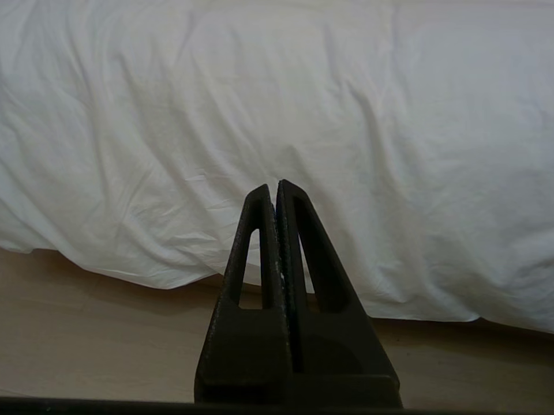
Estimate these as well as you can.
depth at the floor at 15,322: 78.6 cm
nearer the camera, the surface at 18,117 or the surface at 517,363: the surface at 18,117
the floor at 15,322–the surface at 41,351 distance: 11.0 cm
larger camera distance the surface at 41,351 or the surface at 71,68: the surface at 41,351
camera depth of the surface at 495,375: 78.4 cm
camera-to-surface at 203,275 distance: 64.3 cm
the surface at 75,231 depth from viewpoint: 58.3 cm
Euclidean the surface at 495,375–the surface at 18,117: 98.6 cm
